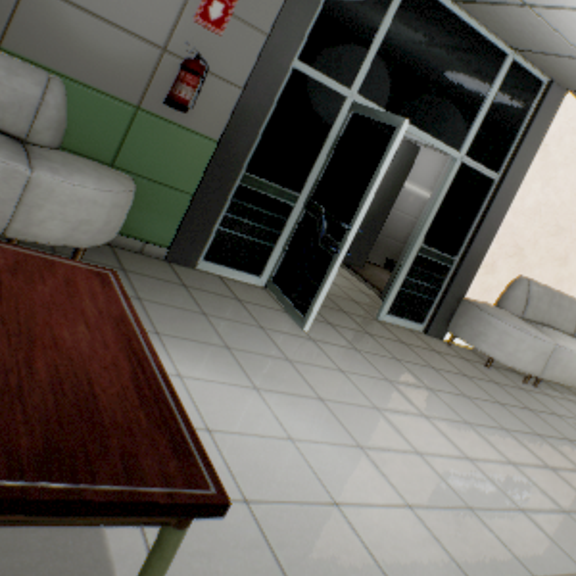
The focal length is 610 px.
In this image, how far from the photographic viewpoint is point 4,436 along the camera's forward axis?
5.40 feet

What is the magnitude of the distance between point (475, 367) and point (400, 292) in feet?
3.82

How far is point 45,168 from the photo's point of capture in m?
3.99

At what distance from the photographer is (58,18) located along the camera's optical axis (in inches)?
172

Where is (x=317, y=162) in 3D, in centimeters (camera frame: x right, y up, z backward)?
(30, 121, -571)

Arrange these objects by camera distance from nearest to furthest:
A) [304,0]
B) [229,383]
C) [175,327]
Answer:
[229,383]
[175,327]
[304,0]

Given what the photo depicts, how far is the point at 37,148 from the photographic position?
4301 mm

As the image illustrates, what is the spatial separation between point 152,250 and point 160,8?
6.46 feet

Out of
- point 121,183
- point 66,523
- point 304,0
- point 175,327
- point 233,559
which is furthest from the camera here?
point 304,0

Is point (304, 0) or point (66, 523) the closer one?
point (66, 523)

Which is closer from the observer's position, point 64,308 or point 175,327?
point 64,308

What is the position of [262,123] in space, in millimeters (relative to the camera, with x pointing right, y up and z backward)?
(-206, 1456, -5287)

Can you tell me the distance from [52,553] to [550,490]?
346 cm

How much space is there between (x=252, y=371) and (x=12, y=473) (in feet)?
8.43

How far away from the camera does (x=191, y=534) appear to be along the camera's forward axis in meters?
2.46

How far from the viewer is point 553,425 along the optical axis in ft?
19.7

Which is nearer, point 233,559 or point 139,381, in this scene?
point 139,381

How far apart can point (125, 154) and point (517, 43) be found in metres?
3.96

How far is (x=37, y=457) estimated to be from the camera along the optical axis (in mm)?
1625

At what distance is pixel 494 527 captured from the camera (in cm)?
351

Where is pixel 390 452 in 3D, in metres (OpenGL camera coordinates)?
(0.65, -0.97, -3.84)

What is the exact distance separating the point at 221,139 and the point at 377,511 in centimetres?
328

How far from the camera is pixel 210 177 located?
5.31 metres
